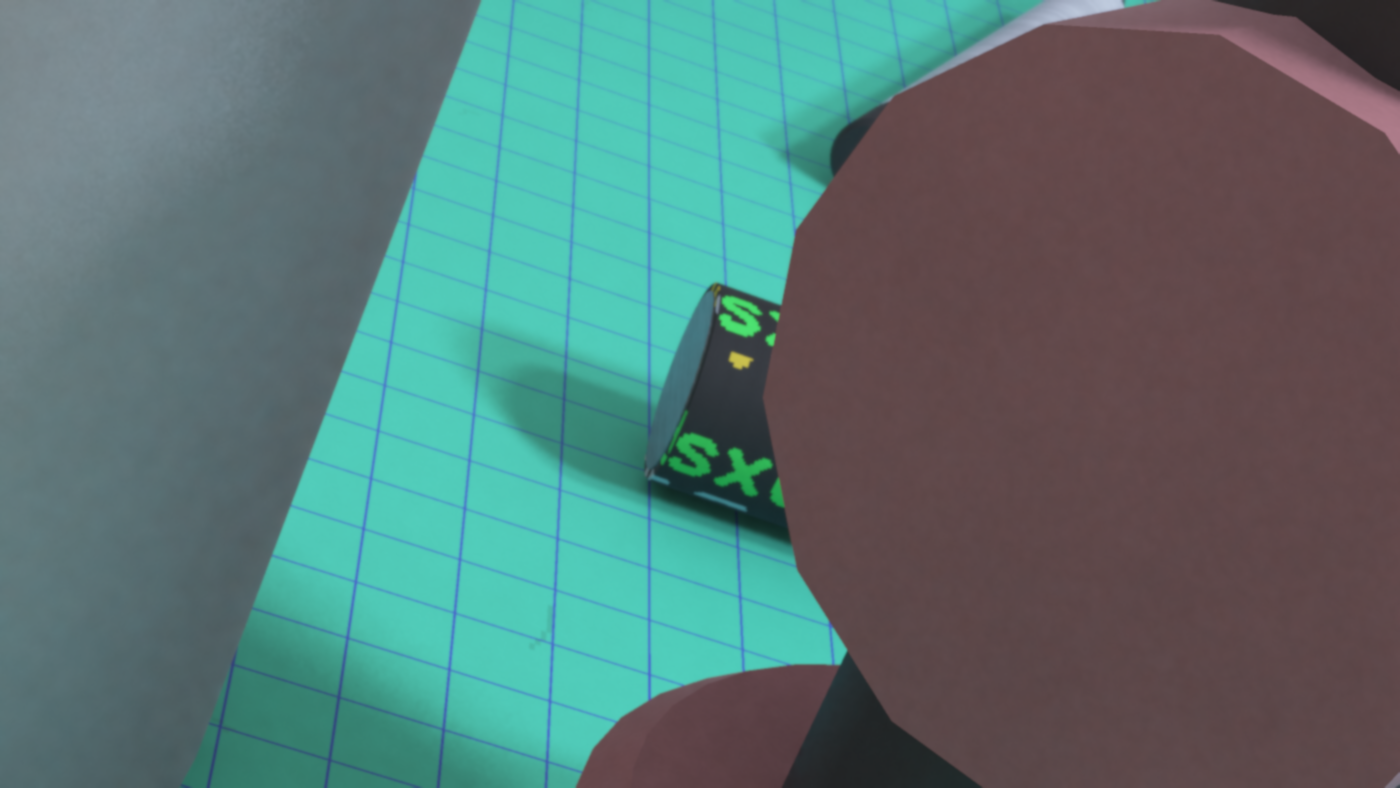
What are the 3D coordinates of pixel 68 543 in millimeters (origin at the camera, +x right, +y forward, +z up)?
(-55, 290, -13)

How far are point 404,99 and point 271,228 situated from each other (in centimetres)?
1.6

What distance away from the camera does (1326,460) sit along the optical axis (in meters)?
0.237

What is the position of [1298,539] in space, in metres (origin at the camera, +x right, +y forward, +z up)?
(0.043, 0.239, -0.010)

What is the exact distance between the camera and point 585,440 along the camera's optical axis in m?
0.422

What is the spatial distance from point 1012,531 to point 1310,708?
0.086 feet

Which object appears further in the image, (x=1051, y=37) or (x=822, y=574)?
(x=822, y=574)

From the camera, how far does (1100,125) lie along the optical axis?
24.2 centimetres

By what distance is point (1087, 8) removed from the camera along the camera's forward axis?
0.600 m

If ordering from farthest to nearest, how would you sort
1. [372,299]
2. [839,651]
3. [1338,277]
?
[372,299] → [839,651] → [1338,277]

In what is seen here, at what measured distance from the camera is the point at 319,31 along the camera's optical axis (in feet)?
0.891

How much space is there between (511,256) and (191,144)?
18.8 cm

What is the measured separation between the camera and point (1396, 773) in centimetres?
23.8

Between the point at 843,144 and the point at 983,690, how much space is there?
268 millimetres

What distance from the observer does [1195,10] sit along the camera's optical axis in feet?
0.823

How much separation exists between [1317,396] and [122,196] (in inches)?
3.88

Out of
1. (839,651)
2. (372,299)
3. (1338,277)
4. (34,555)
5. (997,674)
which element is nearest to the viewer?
(1338,277)

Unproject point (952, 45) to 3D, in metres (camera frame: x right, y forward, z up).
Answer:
(0.045, 0.599, 0.062)

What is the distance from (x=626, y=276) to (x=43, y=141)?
0.203 meters

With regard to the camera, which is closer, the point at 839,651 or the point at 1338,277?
the point at 1338,277

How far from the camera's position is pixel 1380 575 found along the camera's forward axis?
0.236 meters

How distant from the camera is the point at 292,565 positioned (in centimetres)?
37.1
